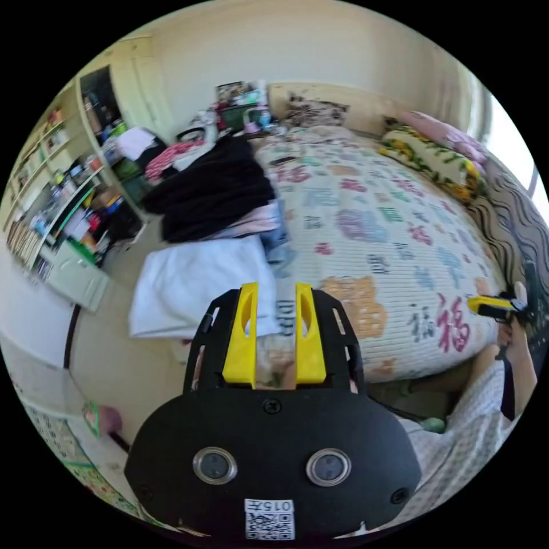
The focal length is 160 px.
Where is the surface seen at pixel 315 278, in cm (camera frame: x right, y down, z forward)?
(9.5, -0.3, 38.0)

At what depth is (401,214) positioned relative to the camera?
0.482 m

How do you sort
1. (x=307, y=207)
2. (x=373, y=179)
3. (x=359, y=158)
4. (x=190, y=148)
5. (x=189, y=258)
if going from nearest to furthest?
1. (x=189, y=258)
2. (x=307, y=207)
3. (x=373, y=179)
4. (x=359, y=158)
5. (x=190, y=148)

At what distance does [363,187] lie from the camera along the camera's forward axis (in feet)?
1.908

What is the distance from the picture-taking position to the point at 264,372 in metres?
0.311

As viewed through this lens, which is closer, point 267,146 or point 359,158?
point 359,158

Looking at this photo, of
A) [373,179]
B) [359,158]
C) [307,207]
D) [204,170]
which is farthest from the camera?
[359,158]

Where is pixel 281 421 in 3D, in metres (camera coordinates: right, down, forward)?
(0.002, 0.047, 0.041)

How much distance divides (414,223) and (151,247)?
5.995ft

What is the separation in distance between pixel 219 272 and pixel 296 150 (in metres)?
1.084

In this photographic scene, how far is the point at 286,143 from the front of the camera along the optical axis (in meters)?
0.986

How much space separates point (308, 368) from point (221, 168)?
28.3cm

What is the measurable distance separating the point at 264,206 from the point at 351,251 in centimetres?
27.1

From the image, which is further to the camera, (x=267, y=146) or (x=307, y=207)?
(x=267, y=146)

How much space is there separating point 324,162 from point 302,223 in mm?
587

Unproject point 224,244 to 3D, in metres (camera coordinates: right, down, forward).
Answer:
(-0.100, -0.069, 0.298)

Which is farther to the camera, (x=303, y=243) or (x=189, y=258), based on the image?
(x=303, y=243)

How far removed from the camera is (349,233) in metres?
0.447

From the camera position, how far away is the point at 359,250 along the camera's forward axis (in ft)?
1.360

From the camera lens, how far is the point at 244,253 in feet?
0.990

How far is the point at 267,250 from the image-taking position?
346 millimetres

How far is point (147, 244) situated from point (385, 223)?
178.3cm

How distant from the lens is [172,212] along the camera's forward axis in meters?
0.241
